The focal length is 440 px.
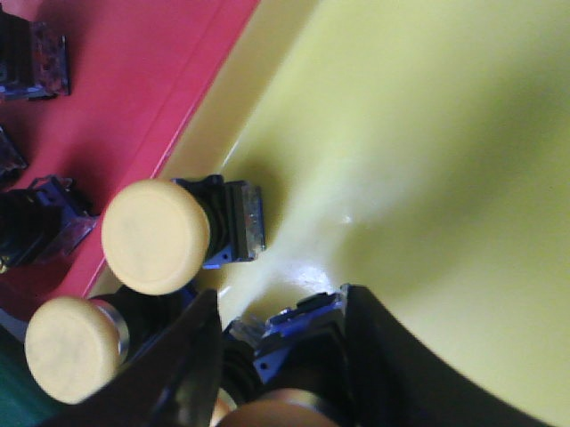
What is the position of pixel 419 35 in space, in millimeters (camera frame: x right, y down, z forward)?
(61, -75, 196)

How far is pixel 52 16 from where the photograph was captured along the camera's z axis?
245mm

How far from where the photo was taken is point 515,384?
188 millimetres

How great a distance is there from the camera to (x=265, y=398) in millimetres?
90

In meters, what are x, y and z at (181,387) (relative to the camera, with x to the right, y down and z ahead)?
(-0.017, 0.031, 0.073)

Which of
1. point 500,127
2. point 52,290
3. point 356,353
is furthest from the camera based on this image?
point 52,290

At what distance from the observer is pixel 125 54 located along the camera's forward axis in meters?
0.234

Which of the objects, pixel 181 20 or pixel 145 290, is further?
pixel 181 20

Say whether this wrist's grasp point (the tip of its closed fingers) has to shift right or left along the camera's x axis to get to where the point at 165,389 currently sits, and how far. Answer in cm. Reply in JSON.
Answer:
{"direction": "left", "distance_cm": 2.2}

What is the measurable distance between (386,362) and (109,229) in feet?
0.355

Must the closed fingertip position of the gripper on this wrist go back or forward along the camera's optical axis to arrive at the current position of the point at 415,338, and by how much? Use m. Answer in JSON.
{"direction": "back", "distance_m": 0.031}

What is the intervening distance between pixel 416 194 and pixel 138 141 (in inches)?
5.63

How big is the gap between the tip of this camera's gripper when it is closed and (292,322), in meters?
0.014

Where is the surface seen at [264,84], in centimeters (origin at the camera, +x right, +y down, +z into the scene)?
(-0.9, -5.8, 21.4)

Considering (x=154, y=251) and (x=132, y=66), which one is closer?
(x=154, y=251)

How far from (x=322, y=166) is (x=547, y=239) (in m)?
0.100

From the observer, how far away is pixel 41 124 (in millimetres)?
249

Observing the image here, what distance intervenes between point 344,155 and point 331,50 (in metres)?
0.050

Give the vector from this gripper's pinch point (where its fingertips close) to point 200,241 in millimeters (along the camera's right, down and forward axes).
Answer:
(-30, -19, 28)

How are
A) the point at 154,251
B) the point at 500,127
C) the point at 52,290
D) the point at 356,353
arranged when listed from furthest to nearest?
the point at 52,290 → the point at 500,127 → the point at 154,251 → the point at 356,353

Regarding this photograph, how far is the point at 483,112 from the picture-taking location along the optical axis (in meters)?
0.190

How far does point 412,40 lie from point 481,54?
2.9cm

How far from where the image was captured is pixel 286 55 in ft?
0.694

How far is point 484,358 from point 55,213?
0.208m

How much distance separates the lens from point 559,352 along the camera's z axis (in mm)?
184

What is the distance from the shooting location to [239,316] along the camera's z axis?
0.222 m

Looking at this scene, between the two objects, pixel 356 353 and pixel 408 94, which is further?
pixel 408 94
